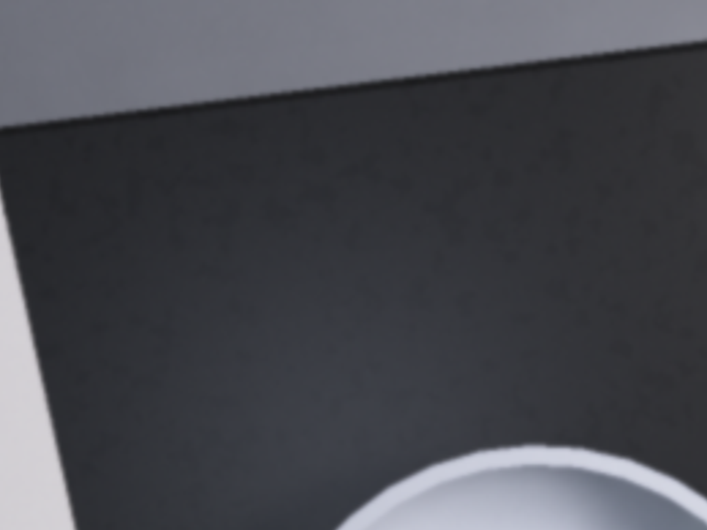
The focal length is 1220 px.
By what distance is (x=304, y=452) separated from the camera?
23.5 cm

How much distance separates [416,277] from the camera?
23.0cm

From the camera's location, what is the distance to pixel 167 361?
0.24m

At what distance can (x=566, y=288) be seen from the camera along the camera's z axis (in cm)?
22.5

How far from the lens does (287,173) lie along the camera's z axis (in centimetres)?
23.4

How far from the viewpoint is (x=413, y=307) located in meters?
0.23

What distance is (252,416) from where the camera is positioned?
0.24 meters

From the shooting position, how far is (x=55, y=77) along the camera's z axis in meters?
0.92

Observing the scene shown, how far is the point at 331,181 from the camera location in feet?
0.76
